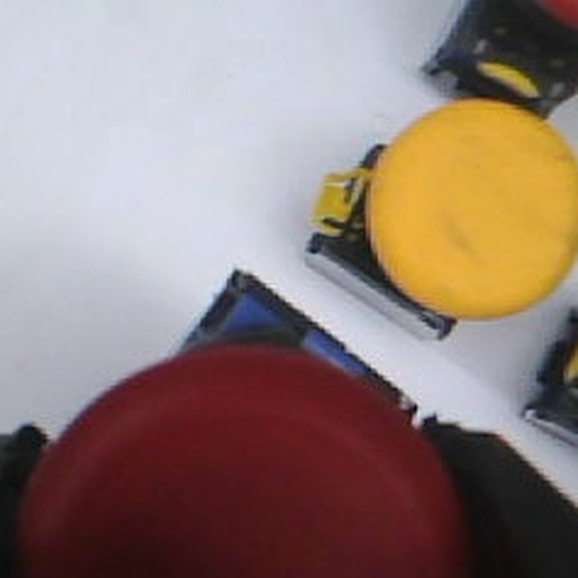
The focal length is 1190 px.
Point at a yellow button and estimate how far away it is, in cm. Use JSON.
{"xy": [479, 201], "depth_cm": 20.3}
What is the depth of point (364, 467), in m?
0.101
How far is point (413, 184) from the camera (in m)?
0.202
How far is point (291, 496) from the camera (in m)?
0.100
